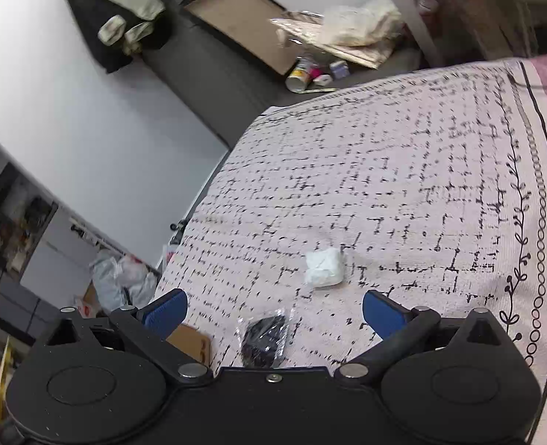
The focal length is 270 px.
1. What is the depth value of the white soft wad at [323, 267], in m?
0.286
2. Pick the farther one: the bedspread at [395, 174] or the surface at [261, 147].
surface at [261, 147]
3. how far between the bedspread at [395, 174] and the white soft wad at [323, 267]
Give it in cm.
15.7
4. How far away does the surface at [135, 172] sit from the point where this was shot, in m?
1.341
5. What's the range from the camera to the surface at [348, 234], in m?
0.316
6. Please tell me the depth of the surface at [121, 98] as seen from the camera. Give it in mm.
1233
